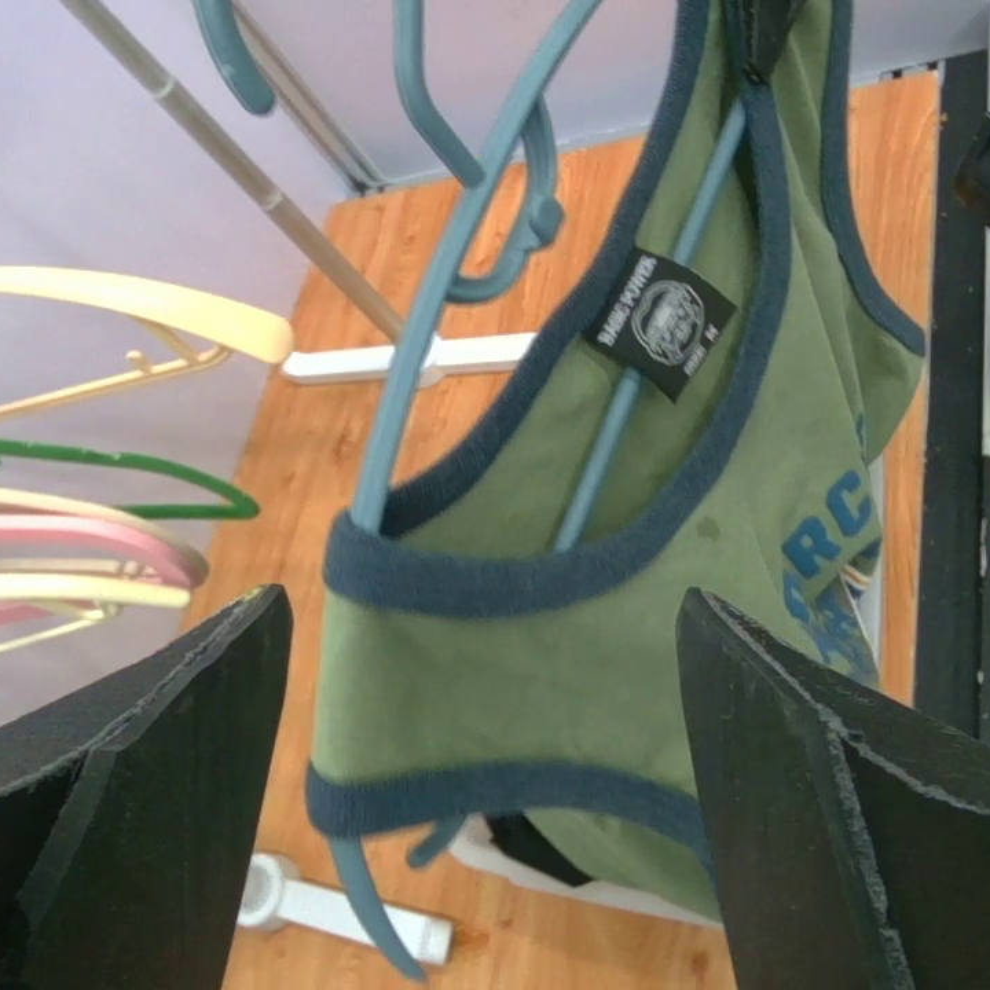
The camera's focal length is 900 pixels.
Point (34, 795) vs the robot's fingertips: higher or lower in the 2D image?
Point (34, 795) is lower in the 2D image.
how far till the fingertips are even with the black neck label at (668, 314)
It's 14.4 cm.
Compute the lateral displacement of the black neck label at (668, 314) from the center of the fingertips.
Best guess: 5.6 cm right.
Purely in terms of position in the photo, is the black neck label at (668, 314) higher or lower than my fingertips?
The black neck label at (668, 314) is higher in the photo.
